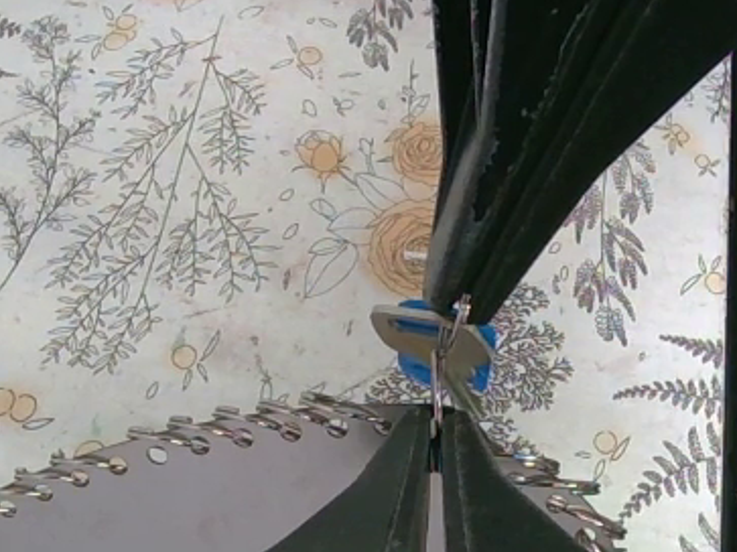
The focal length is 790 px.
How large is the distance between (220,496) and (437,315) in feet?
0.189

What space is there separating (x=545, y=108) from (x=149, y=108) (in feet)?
0.756

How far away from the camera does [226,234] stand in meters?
0.284

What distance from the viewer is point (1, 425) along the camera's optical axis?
0.838ft

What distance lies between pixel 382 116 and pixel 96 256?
0.115 m

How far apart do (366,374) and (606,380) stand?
7.9 cm

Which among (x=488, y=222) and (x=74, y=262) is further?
(x=74, y=262)

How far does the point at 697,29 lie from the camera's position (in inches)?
3.82

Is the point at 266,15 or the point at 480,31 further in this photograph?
the point at 266,15

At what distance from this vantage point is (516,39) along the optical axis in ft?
0.341

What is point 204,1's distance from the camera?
33.5 centimetres

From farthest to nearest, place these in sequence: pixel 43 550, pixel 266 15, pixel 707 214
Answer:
pixel 266 15 → pixel 707 214 → pixel 43 550

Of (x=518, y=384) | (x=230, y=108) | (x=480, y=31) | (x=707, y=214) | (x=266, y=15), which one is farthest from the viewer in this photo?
(x=266, y=15)

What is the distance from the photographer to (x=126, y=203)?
11.47 inches

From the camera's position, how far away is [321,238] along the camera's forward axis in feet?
0.924

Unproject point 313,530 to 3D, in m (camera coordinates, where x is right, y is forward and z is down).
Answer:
(-0.006, 0.090, 0.029)

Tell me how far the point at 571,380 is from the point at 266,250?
4.46 inches

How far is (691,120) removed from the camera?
0.299 metres

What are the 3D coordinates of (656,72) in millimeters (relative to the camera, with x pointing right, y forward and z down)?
(38, 102, -27)

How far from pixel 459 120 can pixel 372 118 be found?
163 mm

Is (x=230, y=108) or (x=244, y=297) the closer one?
(x=244, y=297)

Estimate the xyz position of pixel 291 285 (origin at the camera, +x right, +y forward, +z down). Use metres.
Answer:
(-0.026, 0.273, 0.003)

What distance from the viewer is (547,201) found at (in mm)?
120
